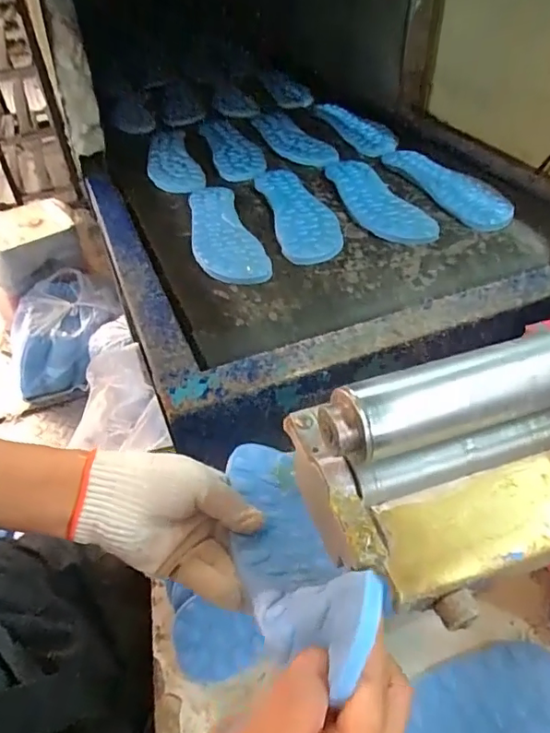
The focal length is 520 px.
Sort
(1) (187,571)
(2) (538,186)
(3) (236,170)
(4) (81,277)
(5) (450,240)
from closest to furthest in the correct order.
1. (1) (187,571)
2. (5) (450,240)
3. (2) (538,186)
4. (3) (236,170)
5. (4) (81,277)

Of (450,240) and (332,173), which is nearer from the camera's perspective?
(450,240)

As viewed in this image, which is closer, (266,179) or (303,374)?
(303,374)

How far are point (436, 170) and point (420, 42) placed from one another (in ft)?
1.25

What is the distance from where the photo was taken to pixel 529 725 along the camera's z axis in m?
0.35

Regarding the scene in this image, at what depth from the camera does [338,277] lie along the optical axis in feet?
1.95

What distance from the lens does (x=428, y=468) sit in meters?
0.29

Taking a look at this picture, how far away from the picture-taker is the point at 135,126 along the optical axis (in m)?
0.98

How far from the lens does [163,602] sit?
44.1cm

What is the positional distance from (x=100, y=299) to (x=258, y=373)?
43.50 inches

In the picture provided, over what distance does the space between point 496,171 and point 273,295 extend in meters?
0.43

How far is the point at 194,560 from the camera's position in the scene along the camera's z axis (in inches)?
14.02

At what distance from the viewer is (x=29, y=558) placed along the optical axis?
1.556 ft

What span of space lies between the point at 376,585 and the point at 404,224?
0.53 m

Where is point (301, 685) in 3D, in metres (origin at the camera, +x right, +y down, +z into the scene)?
(0.011, 0.135, 0.221)

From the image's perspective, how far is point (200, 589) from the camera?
339 millimetres

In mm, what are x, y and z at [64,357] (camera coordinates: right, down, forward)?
(-560, -25, 1354)

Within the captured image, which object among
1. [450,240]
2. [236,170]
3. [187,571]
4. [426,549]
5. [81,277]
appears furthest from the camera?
[81,277]

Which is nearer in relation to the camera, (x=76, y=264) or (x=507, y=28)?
(x=507, y=28)

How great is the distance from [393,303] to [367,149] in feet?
1.34

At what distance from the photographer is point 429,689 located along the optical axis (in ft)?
1.24

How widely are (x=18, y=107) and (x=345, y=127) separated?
2118 millimetres

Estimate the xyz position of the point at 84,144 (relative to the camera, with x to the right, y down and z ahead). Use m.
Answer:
(-0.281, -0.327, 0.748)
